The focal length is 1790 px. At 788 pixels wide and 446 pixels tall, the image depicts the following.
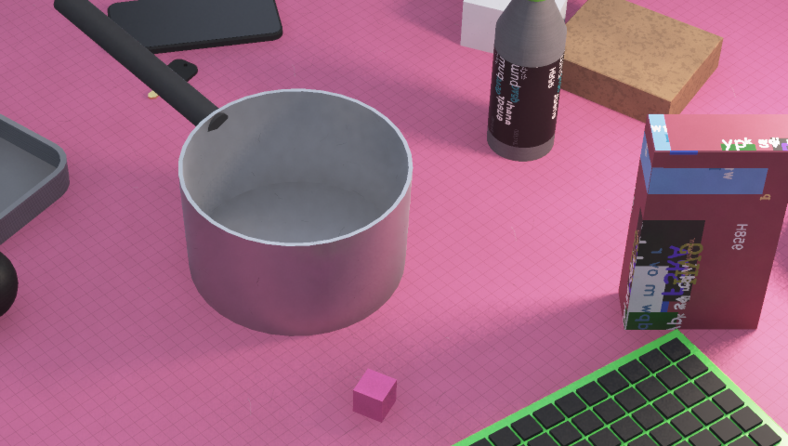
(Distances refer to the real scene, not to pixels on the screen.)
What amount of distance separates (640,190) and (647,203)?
0.022 meters

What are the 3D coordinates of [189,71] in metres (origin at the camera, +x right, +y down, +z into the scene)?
(-0.173, -0.129, 1.516)

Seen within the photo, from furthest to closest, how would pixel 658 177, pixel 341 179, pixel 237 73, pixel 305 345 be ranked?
pixel 237 73, pixel 341 179, pixel 305 345, pixel 658 177

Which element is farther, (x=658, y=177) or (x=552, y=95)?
(x=552, y=95)

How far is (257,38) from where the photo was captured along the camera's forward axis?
1.547m

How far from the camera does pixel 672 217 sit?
4.065 ft

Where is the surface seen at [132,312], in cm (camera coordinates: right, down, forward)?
(-19.3, 6.6, 131.9)

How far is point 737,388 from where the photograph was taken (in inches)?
49.67

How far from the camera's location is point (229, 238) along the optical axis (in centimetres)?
125.0

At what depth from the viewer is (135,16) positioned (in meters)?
1.560

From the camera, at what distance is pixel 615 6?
1547mm

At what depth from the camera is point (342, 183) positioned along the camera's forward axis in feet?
4.629

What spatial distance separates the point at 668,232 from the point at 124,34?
17.46 inches

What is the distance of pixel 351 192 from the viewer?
1412mm

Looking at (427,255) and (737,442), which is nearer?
(737,442)

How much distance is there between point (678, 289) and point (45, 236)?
48.1cm

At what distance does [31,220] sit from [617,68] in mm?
493

